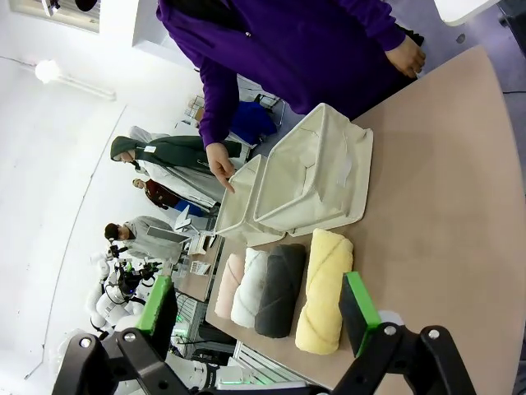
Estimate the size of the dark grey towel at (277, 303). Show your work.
Real span ≈ 21.2 cm
Endpoints: (270, 336), (290, 244)
Apparent span = √((290 − 270)² + (336 − 244)²) = 94 px
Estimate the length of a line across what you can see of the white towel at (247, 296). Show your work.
Real span ≈ 20.4 cm
Endpoints: (241, 325), (258, 251)
Apparent span = √((258 − 241)² + (325 − 251)²) = 76 px
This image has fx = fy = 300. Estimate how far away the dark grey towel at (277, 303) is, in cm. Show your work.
Depth = focal length × real span / apparent span = 300 × 21.2 / 94 = 67.7 cm
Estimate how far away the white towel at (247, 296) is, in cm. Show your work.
Depth = focal length × real span / apparent span = 300 × 20.4 / 76 = 80.5 cm
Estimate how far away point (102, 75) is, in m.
4.24
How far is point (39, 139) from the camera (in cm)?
446.0
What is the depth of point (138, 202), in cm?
546.4
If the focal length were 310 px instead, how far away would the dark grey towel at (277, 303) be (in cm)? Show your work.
Depth = focal length × real span / apparent span = 310 × 21.2 / 94 = 69.9 cm
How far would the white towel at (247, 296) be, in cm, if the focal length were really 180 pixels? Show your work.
Depth = focal length × real span / apparent span = 180 × 20.4 / 76 = 48.3 cm
